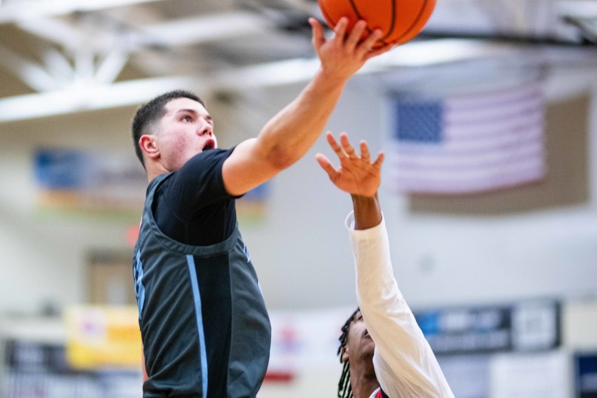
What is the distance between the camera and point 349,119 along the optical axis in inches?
752

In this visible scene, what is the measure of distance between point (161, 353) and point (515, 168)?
14.0 metres

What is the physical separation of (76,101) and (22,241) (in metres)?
5.05

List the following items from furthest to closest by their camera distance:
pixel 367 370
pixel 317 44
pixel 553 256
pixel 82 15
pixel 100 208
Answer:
pixel 100 208 > pixel 553 256 > pixel 82 15 > pixel 367 370 > pixel 317 44

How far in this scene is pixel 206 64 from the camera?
18.9m

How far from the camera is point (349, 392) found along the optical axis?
439 centimetres

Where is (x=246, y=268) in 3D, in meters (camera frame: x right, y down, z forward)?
(-0.17, 0.22, 3.26)

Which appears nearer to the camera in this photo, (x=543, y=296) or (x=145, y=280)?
(x=145, y=280)

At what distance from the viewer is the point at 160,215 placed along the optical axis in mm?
3238

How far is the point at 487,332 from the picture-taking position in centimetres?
1518

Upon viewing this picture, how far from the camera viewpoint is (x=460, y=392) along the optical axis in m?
15.2

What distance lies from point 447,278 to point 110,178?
7041 millimetres

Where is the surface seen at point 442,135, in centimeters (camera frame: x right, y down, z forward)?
(243, -107, 1711)

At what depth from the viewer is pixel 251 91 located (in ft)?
66.6

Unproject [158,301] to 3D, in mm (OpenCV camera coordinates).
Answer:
(-442, 324, 3214)

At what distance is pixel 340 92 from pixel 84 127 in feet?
60.8

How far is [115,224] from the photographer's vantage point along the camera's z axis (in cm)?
2092

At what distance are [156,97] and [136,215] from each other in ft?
57.6

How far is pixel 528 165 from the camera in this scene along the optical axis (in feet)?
53.8

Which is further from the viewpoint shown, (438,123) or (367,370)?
(438,123)

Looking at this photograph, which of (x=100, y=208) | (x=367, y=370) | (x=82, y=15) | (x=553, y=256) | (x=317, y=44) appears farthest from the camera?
(x=100, y=208)

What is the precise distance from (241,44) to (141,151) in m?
16.6

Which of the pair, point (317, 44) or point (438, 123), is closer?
point (317, 44)
